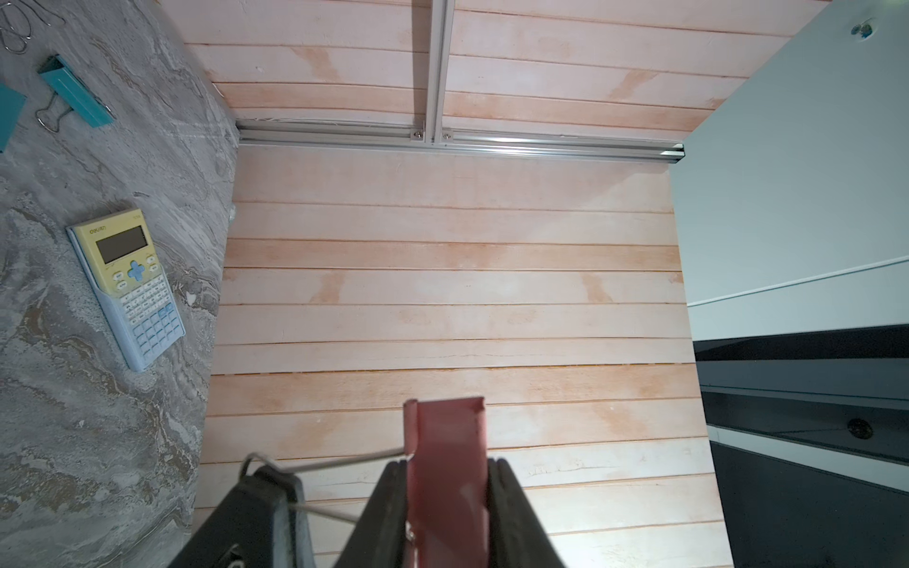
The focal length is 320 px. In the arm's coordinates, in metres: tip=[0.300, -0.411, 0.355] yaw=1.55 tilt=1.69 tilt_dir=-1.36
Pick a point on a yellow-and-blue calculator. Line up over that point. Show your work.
Yellow-and-blue calculator: pixel (111, 241)
Spot straight below the gripper: left of the picture
Gap right in the picture ≈ -0.289 m, after correcting for the viewing angle (in raw pixels, the point is right of the landing spot)
Gap up in the picture ≈ -0.041 m
Picture right, in the arm's axes = (cos(yaw), sin(yaw)) = (cos(1.55), sin(1.55)) = (0.021, 1.000)
Picture up, in the arm's axes = (-sin(yaw), cos(yaw)) = (-1.000, 0.021)
Move = gap right × picture right + gap up × picture up = -0.289 × (0.021, 1.000) + (-0.041) × (-1.000, 0.021) = (0.035, -0.290) m
New position = tip + move = (0.300, -0.411) + (0.035, -0.290) = (0.335, -0.701) m
Distance to move = √(0.035² + (-0.290)²) = 0.292 m
Lined up already (within 0.02 m)? 0.292 ≥ 0.02, so no
